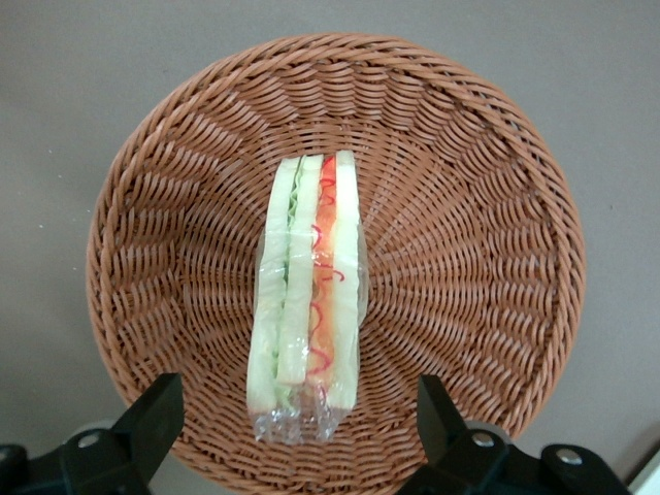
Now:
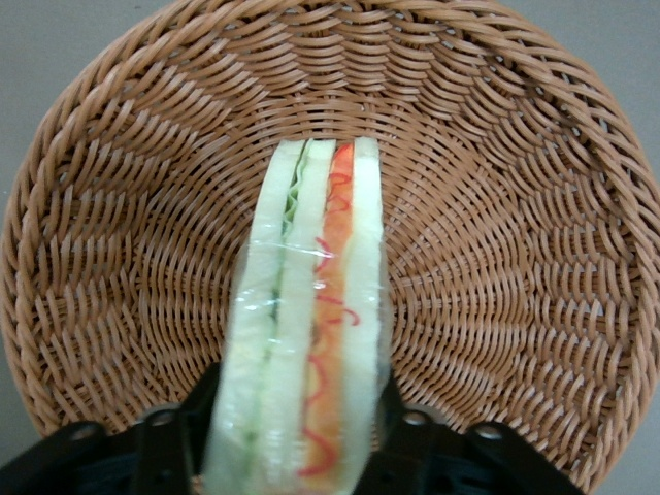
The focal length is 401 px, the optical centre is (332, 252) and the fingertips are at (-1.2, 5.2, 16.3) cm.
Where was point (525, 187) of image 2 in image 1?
[471, 175]
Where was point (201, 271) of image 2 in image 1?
[230, 265]
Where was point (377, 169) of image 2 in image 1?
[354, 173]
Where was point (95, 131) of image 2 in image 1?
[148, 166]
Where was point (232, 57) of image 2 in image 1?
[242, 103]
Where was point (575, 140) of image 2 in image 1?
[496, 137]
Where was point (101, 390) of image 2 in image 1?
[162, 363]
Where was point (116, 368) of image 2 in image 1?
[171, 347]
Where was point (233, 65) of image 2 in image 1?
[243, 108]
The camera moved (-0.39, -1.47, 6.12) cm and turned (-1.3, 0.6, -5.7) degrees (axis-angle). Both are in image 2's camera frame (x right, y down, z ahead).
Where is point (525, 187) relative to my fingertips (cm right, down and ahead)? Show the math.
In image 1: (471, 175)
Lens distortion: small
Corrected for the turn = (471, 175) rotated by (1.3, -0.6, 5.7) degrees = (474, 180)
Disparity in x = 474 - 525 = -51 px
Pixels from centre = 474 - 332 = 142 px
Depth = (focal length · move right - pixels from centre · move ahead) / disparity = (401 · (-0.39) - 142 · 6.12) / (-51) = (-156.39 - 869.04) / (-51) = -1025.43 / (-51) = 20.1 cm
Right of the camera = (x - centre x) · depth / focal length = (525 - 332) · 20.1 / 401 = 9.7 cm
Down from the camera = (y - centre y) · depth / focal length = (187 - 252) · 20.1 / 401 = -3.3 cm
Offset = (right, down, depth) - fingertips = (9.7, -3.3, 20.1) - (-1.2, 5.2, 16.3) = (10.9, -8.5, 3.8) cm
Is that point where the fingertips would close? no
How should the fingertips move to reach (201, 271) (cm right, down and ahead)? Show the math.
In image 1: (230, 265)
Lens distortion: small
Corrected for the turn = (230, 265) rotated by (1.3, -0.6, 5.7) degrees = (225, 246)
Disparity in y = 246 - 271 = -25 px
Pixels from centre = 246 - 252 = -6 px
Depth = (focal length · move down - pixels from centre · move ahead) / disparity = (401 · (-1.47) - (-6) · 6.12) / (-25) = (-589.47 - (-36.72)) / (-25) = -552.75 / (-25) = 22.1 cm
Right of the camera = (x - centre x) · depth / focal length = (201 - 332) · 22.1 / 401 = -7.2 cm
Down from the camera = (y - centre y) · depth / focal length = (271 - 252) · 22.1 / 401 = 1.0 cm
Offset = (right, down, depth) - fingertips = (-7.2, 1.0, 22.1) - (-1.2, 5.2, 16.3) = (-6.0, -4.2, 5.8) cm
Is that point where the fingertips would close? no
